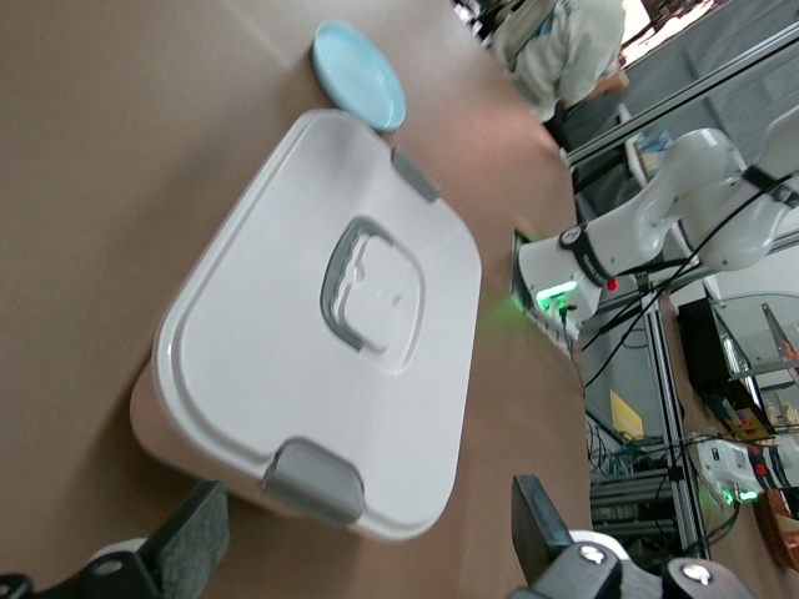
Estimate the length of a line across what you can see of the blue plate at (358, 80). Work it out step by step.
Real span ~ 18.5 cm
Edge pixels: (319, 27), (395, 128)
Span in the image = sqrt((395 - 319)**2 + (128 - 27)**2) = 126 px
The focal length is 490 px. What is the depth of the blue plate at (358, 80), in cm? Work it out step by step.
Depth = focal length * real span / span in the image = 490 * 18.5 / 126 = 71.9 cm
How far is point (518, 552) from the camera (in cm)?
14.1
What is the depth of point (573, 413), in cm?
92.9
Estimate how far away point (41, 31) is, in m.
0.42
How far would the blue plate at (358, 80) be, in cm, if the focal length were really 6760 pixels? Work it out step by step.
Depth = focal length * real span / span in the image = 6760 * 18.5 / 126 = 992.5 cm
